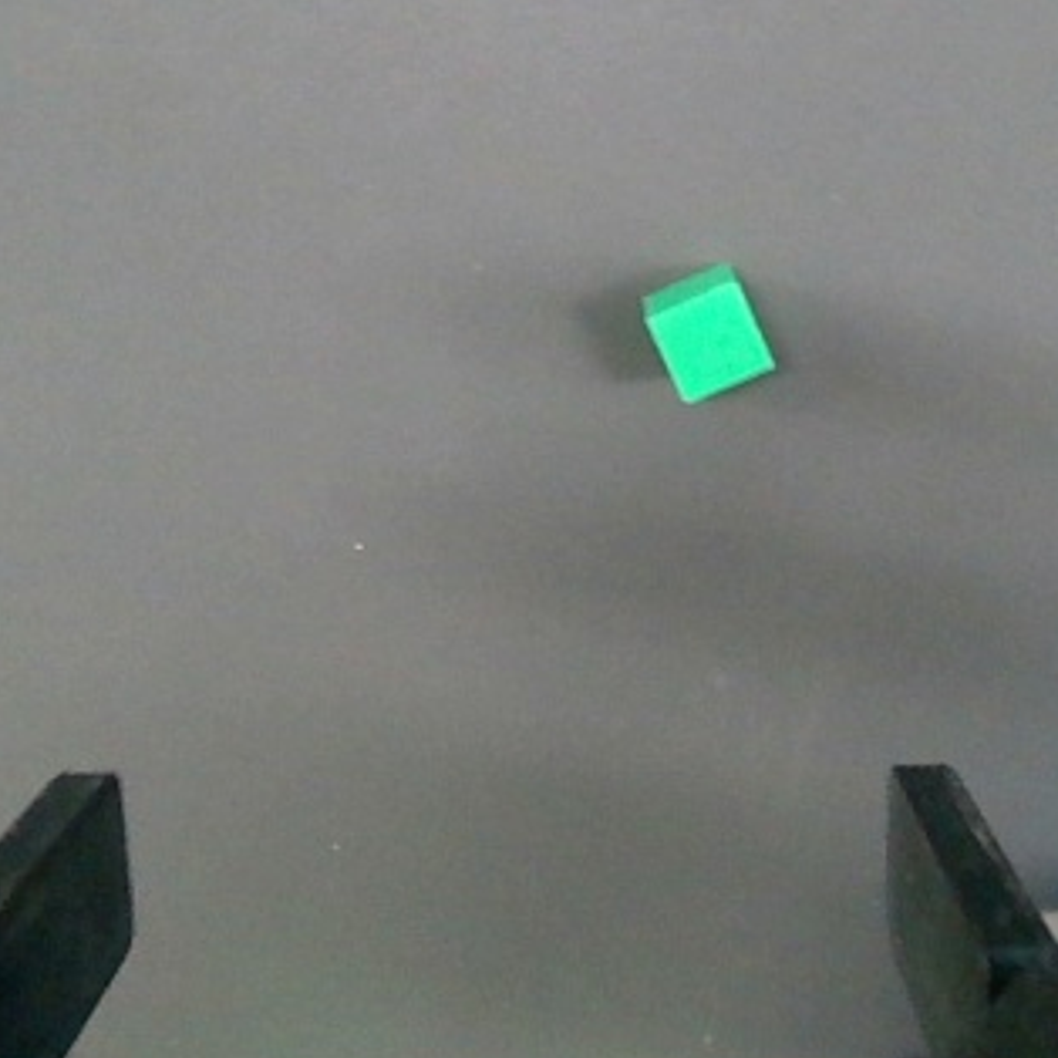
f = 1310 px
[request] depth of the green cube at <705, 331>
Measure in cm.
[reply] 47 cm
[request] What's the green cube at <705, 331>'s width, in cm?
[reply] 4 cm
